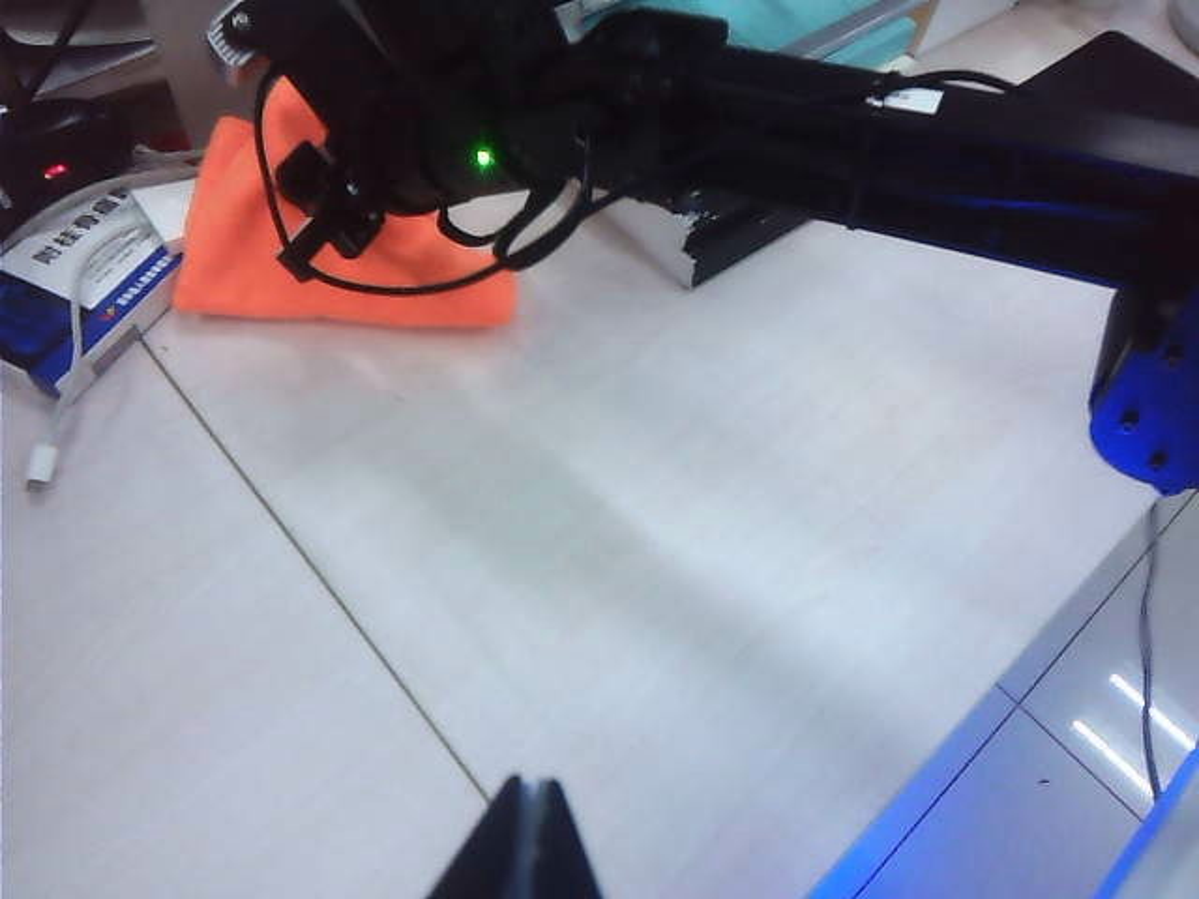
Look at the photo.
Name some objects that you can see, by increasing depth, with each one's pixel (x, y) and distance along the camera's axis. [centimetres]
- white usb cable: [42, 465], 47.6 cm
- orange cloth: [231, 266], 53.1 cm
- black computer mouse: [49, 148], 53.8 cm
- blue and white box: [107, 248], 55.2 cm

